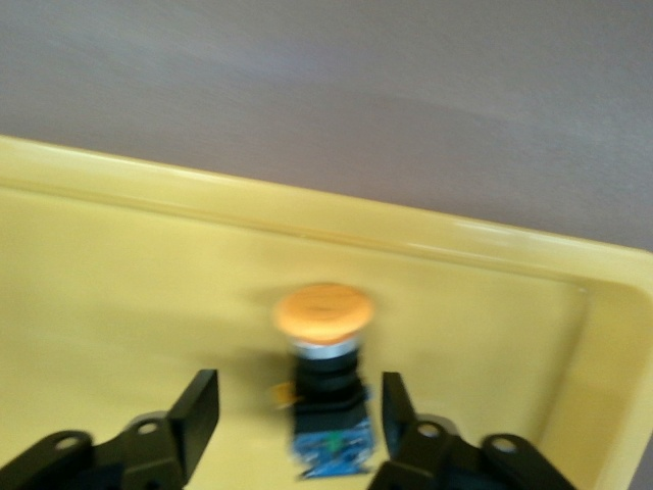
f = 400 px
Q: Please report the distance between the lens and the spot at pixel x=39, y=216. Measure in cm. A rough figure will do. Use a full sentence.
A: From the viewpoint of this photo, the spot at pixel x=39, y=216 is 17 cm away.
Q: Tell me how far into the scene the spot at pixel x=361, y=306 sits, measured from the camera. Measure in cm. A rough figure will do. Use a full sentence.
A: From where the picture was taken, the spot at pixel x=361, y=306 is about 16 cm away.
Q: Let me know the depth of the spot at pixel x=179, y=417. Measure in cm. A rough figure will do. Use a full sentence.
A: Along the camera's viewing axis, the spot at pixel x=179, y=417 is 12 cm out.
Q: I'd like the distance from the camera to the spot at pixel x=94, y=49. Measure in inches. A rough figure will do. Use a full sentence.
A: The depth of the spot at pixel x=94, y=49 is 6 in.
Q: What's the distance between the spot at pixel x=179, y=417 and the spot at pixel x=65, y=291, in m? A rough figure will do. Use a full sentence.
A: Going straight from the spot at pixel x=179, y=417 to the spot at pixel x=65, y=291 covers 0.10 m.
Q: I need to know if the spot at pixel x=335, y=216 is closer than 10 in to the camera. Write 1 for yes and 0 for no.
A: 1
